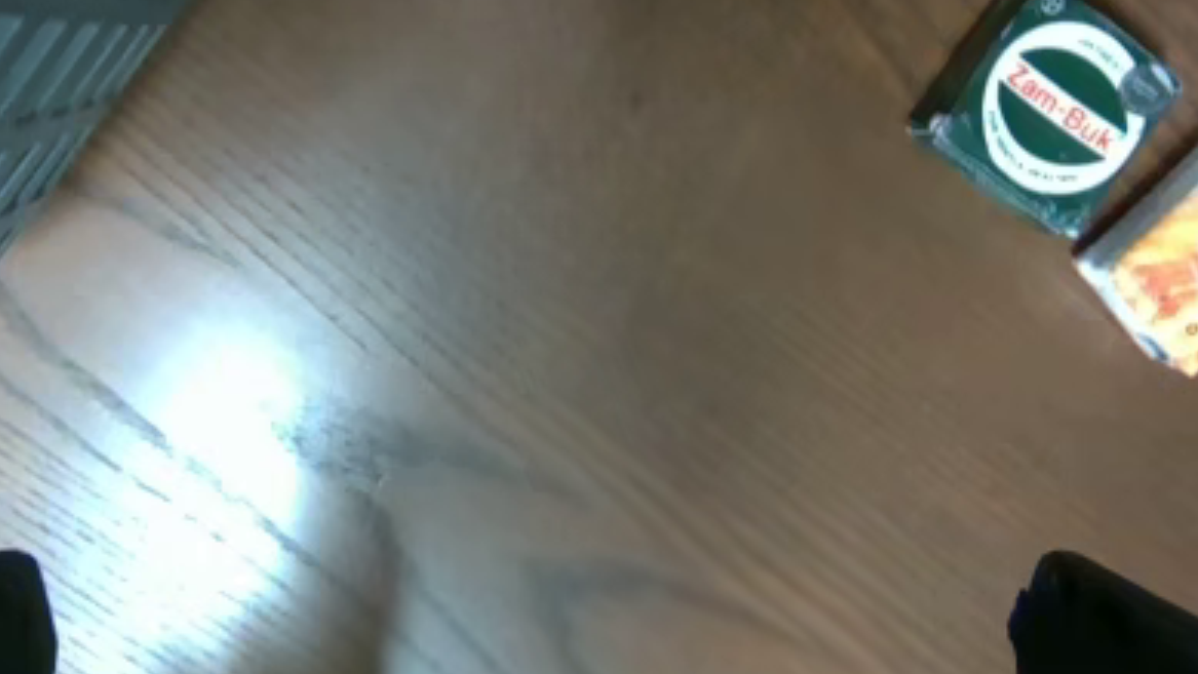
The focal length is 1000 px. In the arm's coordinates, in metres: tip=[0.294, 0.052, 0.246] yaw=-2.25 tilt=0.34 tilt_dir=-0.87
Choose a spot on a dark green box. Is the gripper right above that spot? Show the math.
Dark green box: at (1048, 100)
Where the gripper would land: (472, 266)
Offset right in the image ~ 0.188 m
Offset up in the image ~ 0.060 m
Image right, in the arm's axes = (cos(yaw), sin(yaw)) = (cos(-2.25), sin(-2.25)) = (-0.628, -0.778)
Image up, in the arm's axes = (-sin(yaw), cos(yaw)) = (0.778, -0.628)
Move = offset right * image right + offset up * image up = 0.188 * (-0.628, -0.778) + 0.060 * (0.778, -0.628) = (-0.071, -0.184) m
New position = tip + move = (0.294, 0.052) + (-0.071, -0.184) = (0.223, -0.132) m
Distance to move = sqrt((-0.071)**2 + (-0.184)**2) = 0.197 m
Lined up (within 0.02 m)? 0.197 >= 0.02, so no
